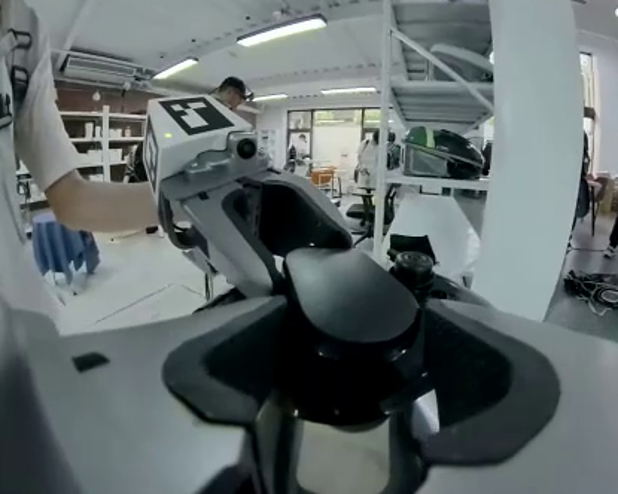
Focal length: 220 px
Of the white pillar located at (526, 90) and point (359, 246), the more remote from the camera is point (359, 246).
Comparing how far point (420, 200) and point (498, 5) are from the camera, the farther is point (420, 200).
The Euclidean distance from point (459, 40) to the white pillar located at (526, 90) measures 0.84 m.
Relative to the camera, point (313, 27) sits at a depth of 1.69 m.
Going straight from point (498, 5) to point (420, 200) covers 2.12 m.
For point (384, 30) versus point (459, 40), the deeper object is point (459, 40).
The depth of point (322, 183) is 4.93 m.
